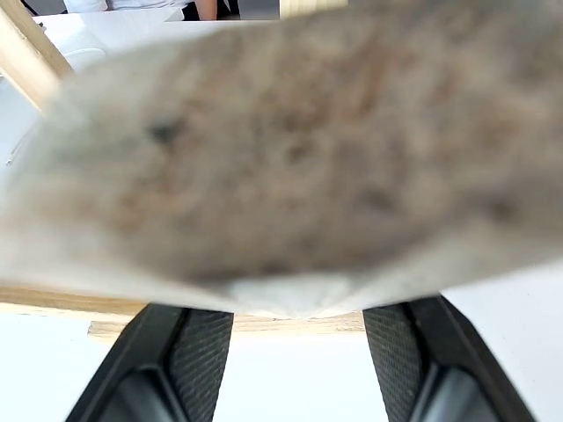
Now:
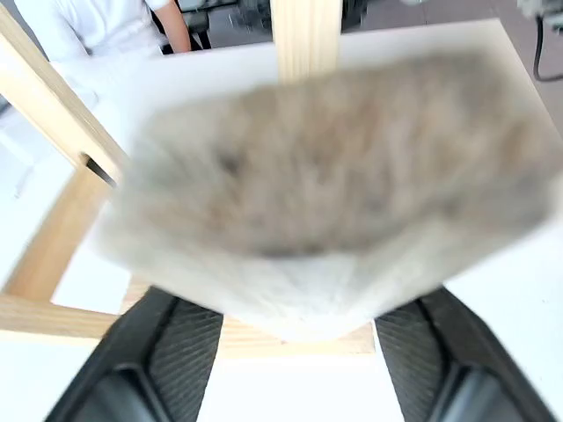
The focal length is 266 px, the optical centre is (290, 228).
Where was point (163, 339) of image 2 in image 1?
on the gripper
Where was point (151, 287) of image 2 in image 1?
on the gripper
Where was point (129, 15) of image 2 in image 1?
out of view
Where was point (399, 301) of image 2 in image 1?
on the gripper
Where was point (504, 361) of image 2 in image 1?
on the gripper
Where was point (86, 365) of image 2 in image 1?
on the gripper
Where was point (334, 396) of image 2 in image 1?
out of view
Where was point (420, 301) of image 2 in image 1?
on the gripper
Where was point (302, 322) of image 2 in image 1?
moved
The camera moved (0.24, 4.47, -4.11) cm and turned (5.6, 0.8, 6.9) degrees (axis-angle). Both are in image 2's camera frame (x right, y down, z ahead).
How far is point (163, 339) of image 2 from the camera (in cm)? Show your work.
In image 1: it moves with the camera, so can't triangulate
Depth ~ 5.7 cm
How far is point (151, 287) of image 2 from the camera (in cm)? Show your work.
In image 1: it moves with the camera, so can't triangulate
Depth ~ 6.8 cm
